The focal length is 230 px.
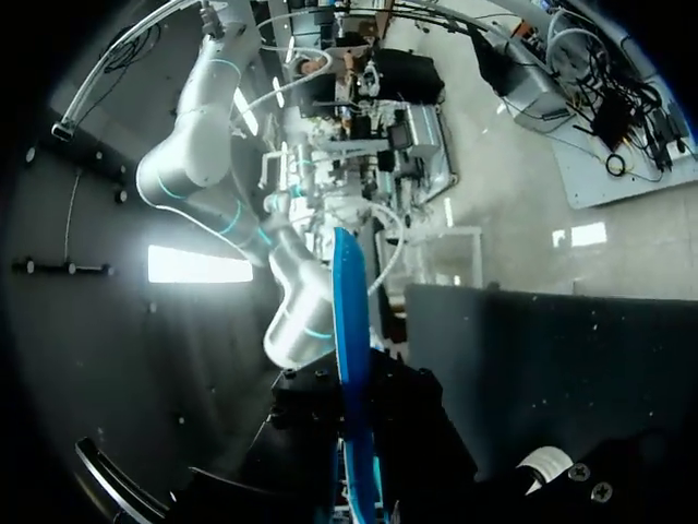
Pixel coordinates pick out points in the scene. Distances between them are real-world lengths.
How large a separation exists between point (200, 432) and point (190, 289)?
2.252 metres

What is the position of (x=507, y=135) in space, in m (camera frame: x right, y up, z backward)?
(0.797, 0.725, -0.889)

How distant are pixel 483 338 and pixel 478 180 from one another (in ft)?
4.405

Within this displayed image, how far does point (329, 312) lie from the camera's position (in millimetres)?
336

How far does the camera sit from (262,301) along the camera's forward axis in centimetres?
588.1

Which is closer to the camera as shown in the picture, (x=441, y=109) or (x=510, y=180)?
(x=510, y=180)

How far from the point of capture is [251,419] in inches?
132.62

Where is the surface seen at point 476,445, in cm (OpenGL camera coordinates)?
(19.6, -29.4, -26.6)

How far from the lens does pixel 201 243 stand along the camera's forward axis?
3.073 metres

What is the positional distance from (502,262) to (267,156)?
208.5 cm

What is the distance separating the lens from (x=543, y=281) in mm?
822

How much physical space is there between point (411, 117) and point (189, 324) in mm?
3399

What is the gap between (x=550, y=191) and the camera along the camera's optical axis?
2.315 feet

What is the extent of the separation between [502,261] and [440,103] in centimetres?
140.9

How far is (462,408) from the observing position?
0.331 meters

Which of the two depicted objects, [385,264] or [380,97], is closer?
[385,264]

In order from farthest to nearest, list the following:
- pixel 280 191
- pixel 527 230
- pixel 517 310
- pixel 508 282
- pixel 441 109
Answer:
pixel 441 109 → pixel 280 191 → pixel 508 282 → pixel 527 230 → pixel 517 310

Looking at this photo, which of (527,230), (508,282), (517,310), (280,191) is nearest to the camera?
(517,310)

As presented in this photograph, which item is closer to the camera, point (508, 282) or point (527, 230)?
point (527, 230)

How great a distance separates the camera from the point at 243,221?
41.8 centimetres

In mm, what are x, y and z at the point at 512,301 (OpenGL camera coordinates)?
(179, -36, -226)

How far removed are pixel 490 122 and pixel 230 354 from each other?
526.3 cm

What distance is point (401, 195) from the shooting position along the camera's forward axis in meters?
2.930
